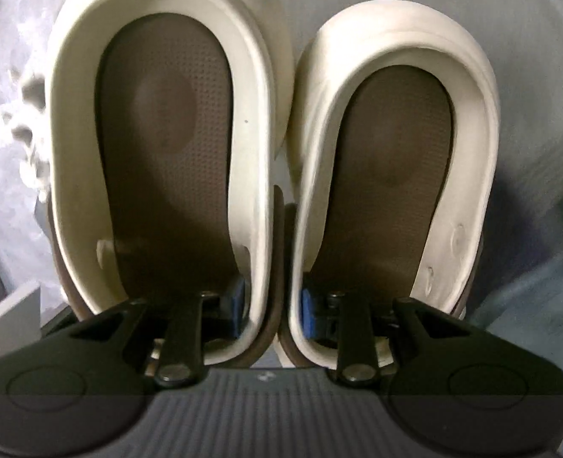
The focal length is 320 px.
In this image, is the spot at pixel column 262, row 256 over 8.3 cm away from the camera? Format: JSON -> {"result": true}
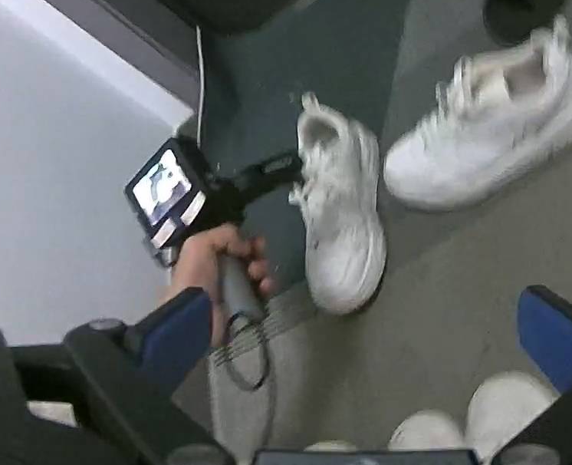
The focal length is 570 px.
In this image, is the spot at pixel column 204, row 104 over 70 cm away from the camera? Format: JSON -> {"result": true}
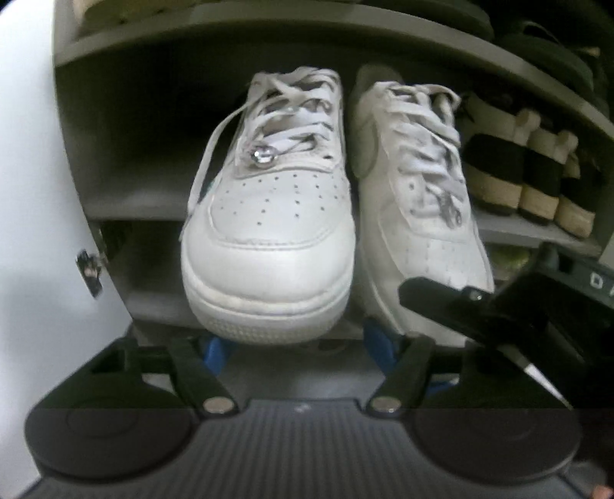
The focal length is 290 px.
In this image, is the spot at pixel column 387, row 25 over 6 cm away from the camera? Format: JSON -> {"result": true}
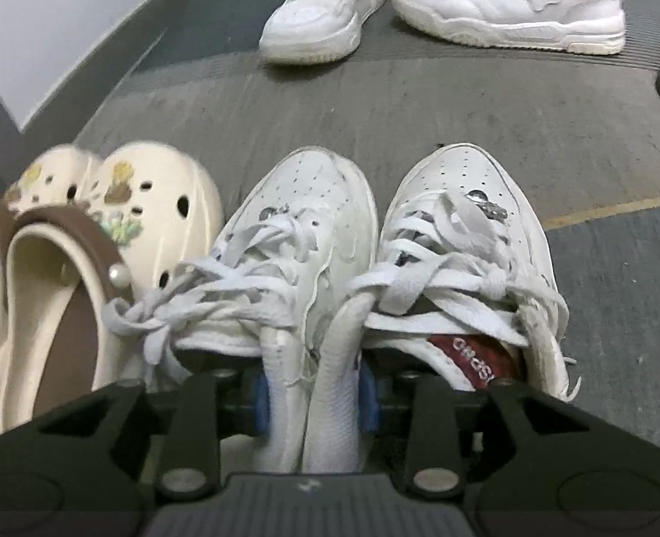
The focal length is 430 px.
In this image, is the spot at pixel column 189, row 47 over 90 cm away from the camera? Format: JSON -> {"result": false}
